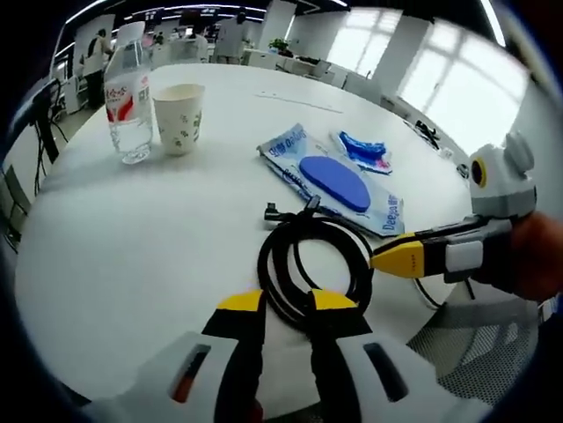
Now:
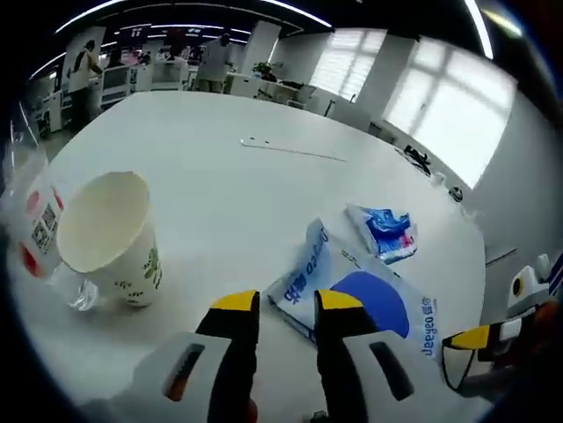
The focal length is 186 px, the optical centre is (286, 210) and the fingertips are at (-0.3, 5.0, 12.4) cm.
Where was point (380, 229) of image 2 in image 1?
[353, 144]
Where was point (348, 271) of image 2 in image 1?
[319, 155]
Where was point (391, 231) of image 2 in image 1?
[364, 149]
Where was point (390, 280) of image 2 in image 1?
[355, 171]
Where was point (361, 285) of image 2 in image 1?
[327, 164]
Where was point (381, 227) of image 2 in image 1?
[354, 143]
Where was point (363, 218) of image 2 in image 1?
[337, 132]
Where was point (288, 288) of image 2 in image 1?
[272, 147]
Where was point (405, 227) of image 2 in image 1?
[380, 152]
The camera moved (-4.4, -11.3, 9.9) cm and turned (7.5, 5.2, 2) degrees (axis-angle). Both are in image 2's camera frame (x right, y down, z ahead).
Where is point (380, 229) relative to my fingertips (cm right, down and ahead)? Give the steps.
Match in image 1: (353, 144)
Lens distortion: too large to triangulate
Estimated depth ≈ 24.2 cm
Right of the camera ≈ 13.4 cm
Down from the camera ≈ 2.8 cm
From the fingertips = (right, down, depth) - fingertips = (13.4, 2.8, 24.2) - (-0.3, 5.0, 12.4) = (13.7, -2.2, 11.8) cm
Between the fingers? no
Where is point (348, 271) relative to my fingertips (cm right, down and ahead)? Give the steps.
Match in image 1: (319, 155)
Lens distortion: too large to triangulate
Estimated depth ≈ 18.3 cm
Right of the camera ≈ 6.6 cm
Down from the camera ≈ 6.6 cm
From the fingertips = (right, down, depth) - fingertips = (6.6, 6.6, 18.3) - (-0.3, 5.0, 12.4) = (6.9, 1.6, 5.9) cm
Between the fingers? no
